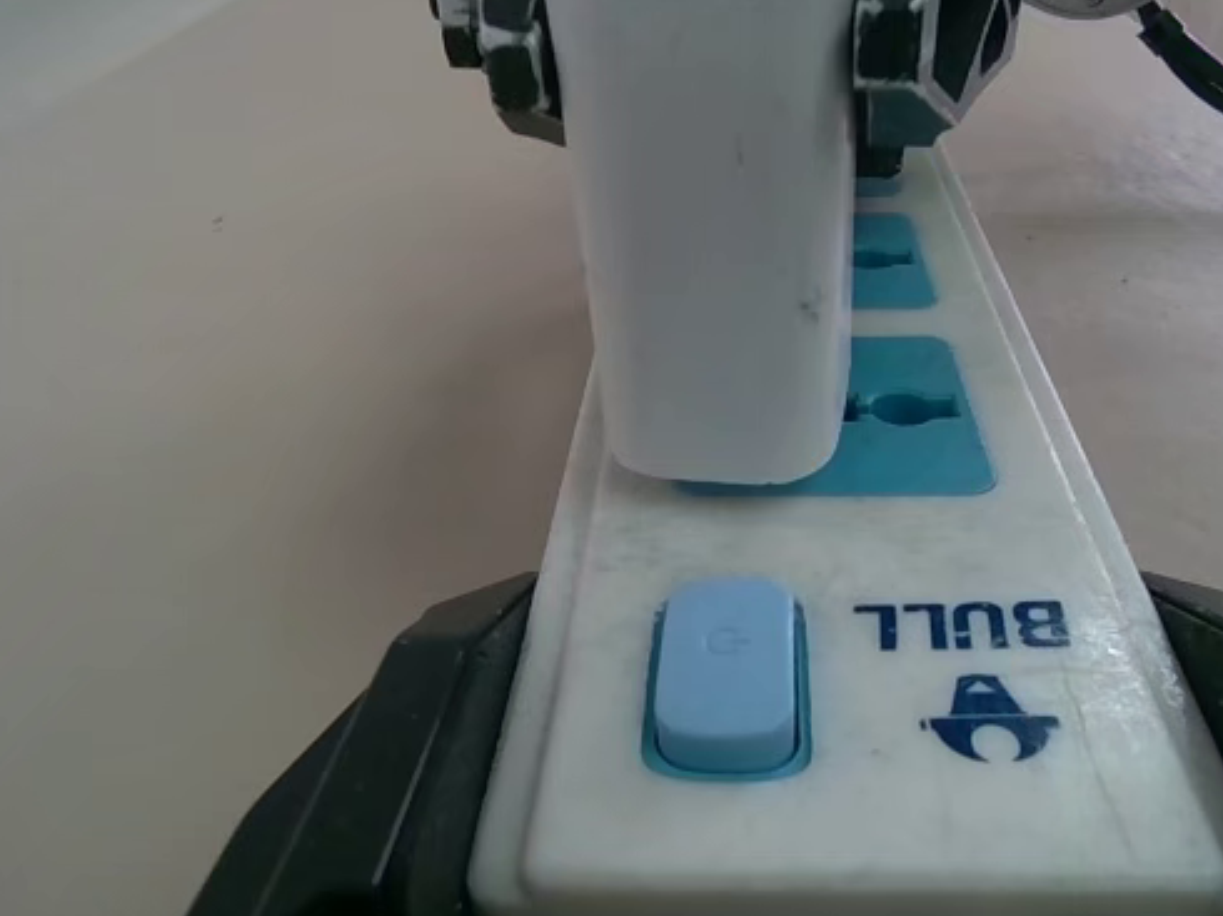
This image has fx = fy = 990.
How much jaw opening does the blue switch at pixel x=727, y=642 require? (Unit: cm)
1.2 cm
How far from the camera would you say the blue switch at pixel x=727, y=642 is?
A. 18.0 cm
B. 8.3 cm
B. 8.3 cm
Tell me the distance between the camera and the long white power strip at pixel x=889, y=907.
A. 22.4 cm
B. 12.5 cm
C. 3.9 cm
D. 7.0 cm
D. 7.0 cm
